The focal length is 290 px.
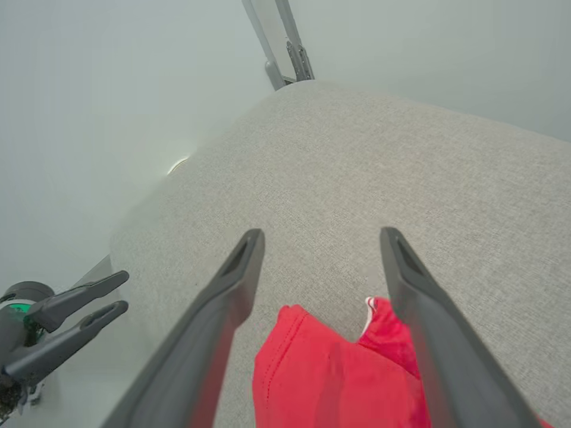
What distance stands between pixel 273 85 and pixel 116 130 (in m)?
0.50

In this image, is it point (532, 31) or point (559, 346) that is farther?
point (532, 31)

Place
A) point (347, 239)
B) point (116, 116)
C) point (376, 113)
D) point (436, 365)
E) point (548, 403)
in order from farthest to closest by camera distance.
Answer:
1. point (116, 116)
2. point (376, 113)
3. point (347, 239)
4. point (548, 403)
5. point (436, 365)

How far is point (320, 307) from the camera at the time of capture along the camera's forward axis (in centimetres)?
27.3

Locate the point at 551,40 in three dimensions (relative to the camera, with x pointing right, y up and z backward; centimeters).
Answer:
(42.5, 27.9, -41.7)

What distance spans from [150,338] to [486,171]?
0.42m

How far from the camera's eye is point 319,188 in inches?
14.26

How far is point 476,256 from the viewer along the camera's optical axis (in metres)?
0.24

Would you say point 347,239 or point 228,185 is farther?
point 228,185

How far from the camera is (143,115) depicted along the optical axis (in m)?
0.77

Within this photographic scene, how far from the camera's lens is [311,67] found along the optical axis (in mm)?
965

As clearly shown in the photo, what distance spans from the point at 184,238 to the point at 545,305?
399mm

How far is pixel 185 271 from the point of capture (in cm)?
38.2

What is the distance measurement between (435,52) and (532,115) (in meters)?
0.23

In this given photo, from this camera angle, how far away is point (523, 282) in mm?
215

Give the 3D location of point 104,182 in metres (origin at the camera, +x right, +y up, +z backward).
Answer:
(-0.454, 0.081, -0.775)

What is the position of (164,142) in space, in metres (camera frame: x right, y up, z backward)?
(-0.331, 0.196, -0.834)

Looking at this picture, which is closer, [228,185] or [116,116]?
[228,185]

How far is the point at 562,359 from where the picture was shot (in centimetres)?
17.8

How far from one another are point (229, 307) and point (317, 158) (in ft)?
1.13

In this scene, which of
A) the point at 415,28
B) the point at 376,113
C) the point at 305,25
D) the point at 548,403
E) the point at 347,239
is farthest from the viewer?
the point at 305,25

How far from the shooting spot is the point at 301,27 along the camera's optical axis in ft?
2.89

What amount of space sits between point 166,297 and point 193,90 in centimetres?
64.4
